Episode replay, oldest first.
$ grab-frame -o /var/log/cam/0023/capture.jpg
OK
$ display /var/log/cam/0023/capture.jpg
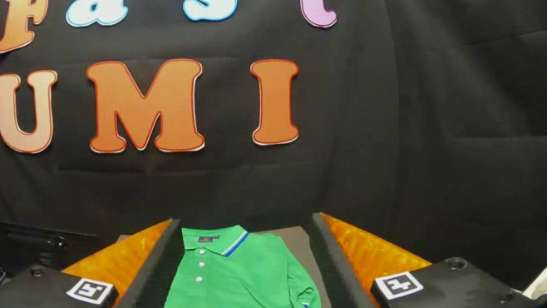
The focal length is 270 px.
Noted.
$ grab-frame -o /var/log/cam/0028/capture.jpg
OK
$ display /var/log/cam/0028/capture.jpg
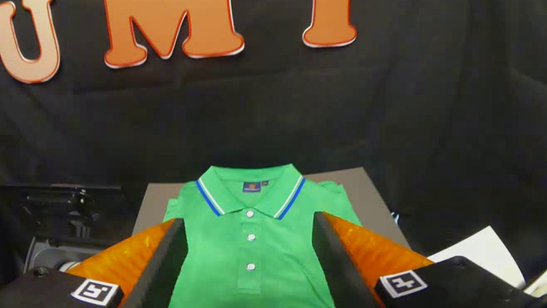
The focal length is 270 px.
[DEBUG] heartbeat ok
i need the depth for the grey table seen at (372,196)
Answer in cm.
46.1 centimeters.
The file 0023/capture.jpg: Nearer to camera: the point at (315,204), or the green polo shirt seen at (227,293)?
The green polo shirt seen at (227,293).
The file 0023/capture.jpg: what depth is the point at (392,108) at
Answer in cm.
110.7 centimeters.
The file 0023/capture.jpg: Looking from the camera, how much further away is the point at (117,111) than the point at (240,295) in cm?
41.5 centimeters.
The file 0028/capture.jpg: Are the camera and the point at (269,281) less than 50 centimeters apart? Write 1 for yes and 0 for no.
1
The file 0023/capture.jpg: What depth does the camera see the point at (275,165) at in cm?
96.4 centimeters.
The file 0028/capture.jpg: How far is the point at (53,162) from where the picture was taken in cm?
77.4 centimeters.
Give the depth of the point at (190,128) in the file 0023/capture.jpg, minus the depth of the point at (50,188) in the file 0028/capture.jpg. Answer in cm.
42.5 centimeters.
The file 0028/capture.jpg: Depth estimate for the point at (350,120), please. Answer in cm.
88.1 centimeters.
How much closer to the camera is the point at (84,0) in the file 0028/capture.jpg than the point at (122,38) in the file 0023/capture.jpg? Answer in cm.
26.1 centimeters.
